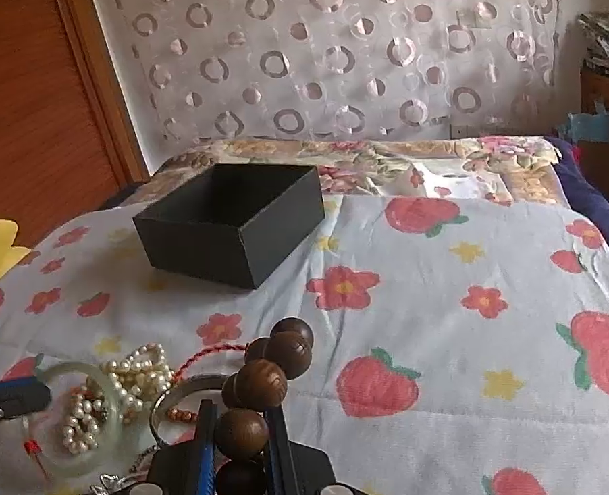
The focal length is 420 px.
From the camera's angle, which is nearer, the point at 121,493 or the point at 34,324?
the point at 121,493

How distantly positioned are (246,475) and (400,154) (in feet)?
4.24

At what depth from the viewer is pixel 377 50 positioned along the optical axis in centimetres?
187.9

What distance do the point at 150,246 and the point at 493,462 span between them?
0.32 m

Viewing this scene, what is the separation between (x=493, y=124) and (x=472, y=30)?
0.49 metres

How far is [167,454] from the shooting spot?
0.09 meters

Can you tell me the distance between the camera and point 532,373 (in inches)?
8.60

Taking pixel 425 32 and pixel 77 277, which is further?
pixel 425 32

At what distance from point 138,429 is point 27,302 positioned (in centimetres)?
25.5

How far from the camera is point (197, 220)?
42.3 cm

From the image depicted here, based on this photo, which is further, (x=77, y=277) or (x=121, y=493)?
(x=77, y=277)

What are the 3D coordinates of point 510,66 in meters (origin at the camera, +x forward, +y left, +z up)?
(1.739, -1.037, 0.918)

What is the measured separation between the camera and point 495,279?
0.30 m

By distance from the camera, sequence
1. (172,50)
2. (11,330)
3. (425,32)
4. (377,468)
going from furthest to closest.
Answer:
(172,50), (425,32), (11,330), (377,468)

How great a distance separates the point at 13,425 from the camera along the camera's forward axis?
0.23 metres

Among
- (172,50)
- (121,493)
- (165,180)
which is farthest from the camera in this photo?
(172,50)

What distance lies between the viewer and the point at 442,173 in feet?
3.77

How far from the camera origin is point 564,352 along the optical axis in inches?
8.92

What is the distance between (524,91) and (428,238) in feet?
6.30

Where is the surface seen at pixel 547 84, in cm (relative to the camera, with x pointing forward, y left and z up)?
(172.8, -124.2, 85.7)

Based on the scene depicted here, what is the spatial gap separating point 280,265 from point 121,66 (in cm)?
227.7

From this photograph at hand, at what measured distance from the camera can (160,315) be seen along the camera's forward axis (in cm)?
31.7

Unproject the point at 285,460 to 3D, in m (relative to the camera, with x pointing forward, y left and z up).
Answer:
(0.084, 0.003, -0.047)
